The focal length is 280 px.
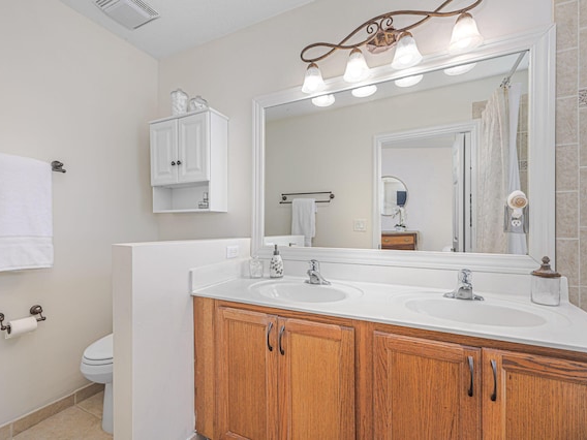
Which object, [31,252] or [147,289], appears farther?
[31,252]

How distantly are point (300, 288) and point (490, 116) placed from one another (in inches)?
51.5

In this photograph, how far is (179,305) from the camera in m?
1.42

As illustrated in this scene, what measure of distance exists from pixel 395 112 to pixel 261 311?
4.26ft

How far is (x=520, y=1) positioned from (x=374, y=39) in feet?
2.10

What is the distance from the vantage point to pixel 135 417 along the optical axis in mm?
1209

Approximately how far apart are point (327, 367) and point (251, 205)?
1.18 meters

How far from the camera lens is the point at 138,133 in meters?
2.30

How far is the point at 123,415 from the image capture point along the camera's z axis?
1211 mm

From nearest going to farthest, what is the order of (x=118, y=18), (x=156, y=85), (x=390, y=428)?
1. (x=390, y=428)
2. (x=118, y=18)
3. (x=156, y=85)

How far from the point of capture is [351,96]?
1.71 meters

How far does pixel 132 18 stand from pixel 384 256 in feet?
7.45

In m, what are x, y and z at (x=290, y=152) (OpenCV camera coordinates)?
(-0.02, -0.45, 1.90)

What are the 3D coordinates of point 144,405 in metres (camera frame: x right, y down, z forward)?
(-0.67, 0.83, 1.25)

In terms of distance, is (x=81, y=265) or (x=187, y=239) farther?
(x=187, y=239)

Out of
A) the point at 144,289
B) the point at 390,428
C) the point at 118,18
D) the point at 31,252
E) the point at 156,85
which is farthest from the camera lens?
the point at 156,85

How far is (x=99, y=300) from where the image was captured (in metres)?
2.02

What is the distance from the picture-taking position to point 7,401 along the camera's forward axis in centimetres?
152

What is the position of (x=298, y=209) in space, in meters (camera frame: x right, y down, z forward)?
(0.03, -0.07, 1.88)

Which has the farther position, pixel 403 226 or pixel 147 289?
pixel 403 226

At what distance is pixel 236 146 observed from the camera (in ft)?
6.74

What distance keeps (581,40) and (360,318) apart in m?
1.50

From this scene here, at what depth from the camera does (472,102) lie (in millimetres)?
1439
